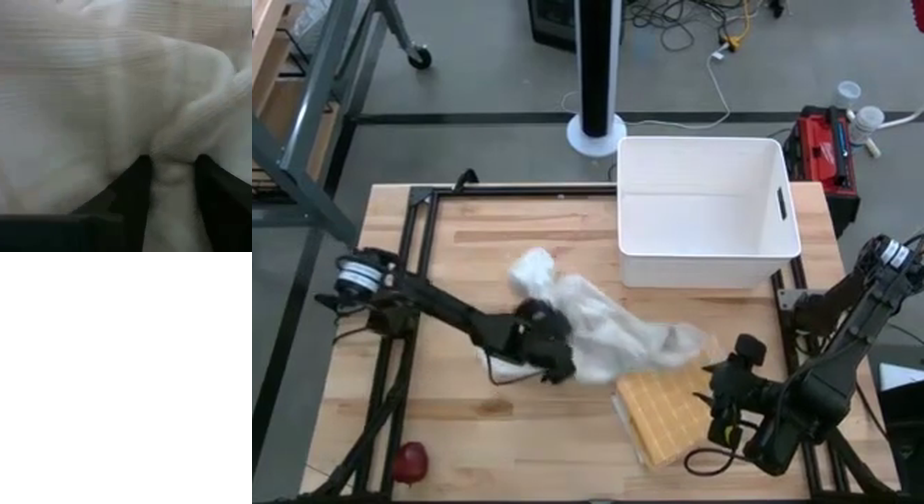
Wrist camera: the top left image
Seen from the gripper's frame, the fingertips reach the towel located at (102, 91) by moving 3.3cm left, 3.6cm up and 0.6cm forward.
